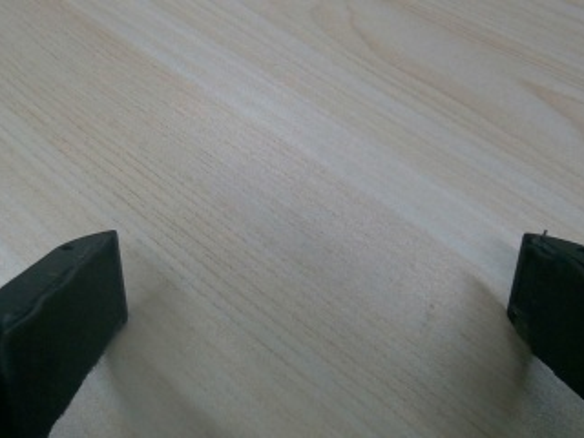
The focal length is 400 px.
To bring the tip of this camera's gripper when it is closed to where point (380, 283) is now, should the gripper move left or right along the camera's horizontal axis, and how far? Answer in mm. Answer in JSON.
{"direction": "right", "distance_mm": 17}

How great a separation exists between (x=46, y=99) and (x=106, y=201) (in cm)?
4.7

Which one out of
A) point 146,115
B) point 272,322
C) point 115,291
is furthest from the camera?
point 146,115

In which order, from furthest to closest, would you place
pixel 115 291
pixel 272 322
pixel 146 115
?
pixel 146 115, pixel 272 322, pixel 115 291

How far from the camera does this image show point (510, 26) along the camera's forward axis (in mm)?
143

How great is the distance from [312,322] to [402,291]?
2.4cm

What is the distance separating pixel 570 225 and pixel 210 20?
0.134 m

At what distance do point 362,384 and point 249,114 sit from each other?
84 millimetres

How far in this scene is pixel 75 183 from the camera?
0.372 feet

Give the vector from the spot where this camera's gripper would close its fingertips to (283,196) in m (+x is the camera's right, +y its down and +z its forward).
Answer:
(-0.008, -0.015, 0.000)

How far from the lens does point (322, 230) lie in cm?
10.8

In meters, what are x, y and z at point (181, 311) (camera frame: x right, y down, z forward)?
(-0.028, 0.023, 0.098)

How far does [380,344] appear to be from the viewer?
95 mm

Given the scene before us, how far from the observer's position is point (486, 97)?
0.129 m

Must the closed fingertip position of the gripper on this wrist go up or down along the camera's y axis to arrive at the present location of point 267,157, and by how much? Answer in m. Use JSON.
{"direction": "up", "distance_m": 0.027}

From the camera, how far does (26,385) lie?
0.170 feet

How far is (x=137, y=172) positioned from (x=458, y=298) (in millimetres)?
95

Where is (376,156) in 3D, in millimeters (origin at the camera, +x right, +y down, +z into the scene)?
(25, -19, 119)

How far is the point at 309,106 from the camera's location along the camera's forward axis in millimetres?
127

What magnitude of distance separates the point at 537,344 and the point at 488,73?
91 mm

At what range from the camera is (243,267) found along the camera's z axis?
0.339 ft

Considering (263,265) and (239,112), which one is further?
(239,112)

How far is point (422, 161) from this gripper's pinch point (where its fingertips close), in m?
0.042

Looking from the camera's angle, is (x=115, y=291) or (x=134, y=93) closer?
(x=115, y=291)

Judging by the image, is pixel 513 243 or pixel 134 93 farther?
pixel 134 93

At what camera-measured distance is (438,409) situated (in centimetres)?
8.9

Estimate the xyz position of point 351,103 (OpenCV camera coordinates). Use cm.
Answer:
(1.9, -3.7, 12.8)
